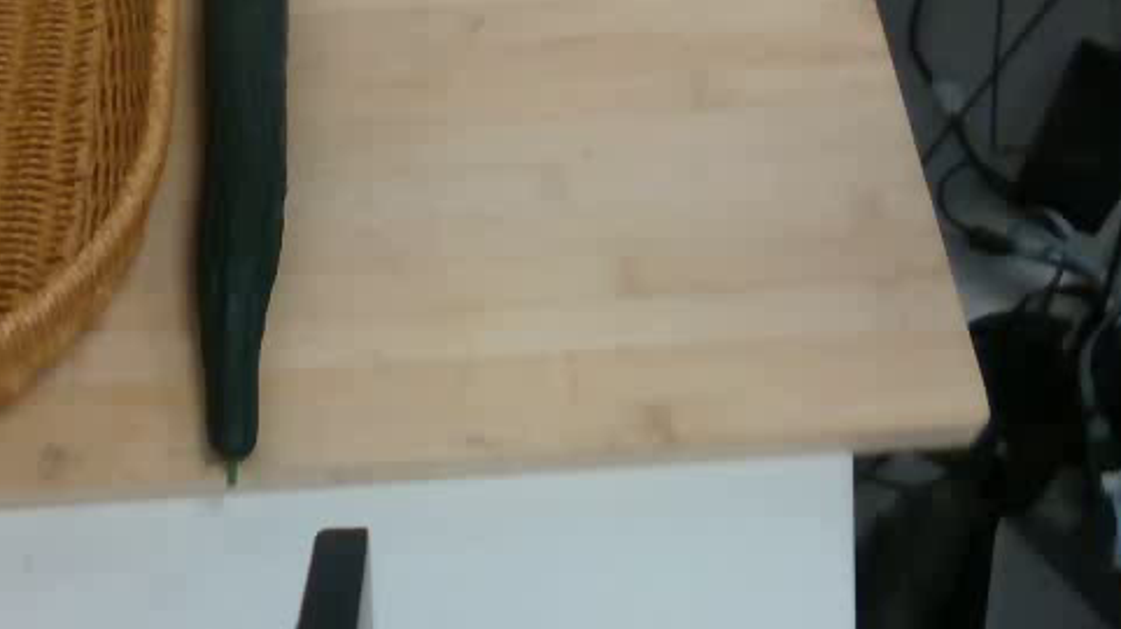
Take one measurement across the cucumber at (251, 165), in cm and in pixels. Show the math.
Actual size ≈ 3.3 cm
Edges: (206, 165), (285, 165)
Apparent size = 285 - 206 = 79 px
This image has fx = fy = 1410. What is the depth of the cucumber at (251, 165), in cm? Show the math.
Distance from the camera = focal length · actual size / apparent size = 1410 · 3.3 / 79 = 58.9 cm
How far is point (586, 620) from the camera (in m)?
0.53
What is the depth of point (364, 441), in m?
0.56
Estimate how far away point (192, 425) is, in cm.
56.1
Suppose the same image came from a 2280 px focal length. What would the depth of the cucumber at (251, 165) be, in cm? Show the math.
Distance from the camera = focal length · actual size / apparent size = 2280 · 3.3 / 79 = 95.2 cm
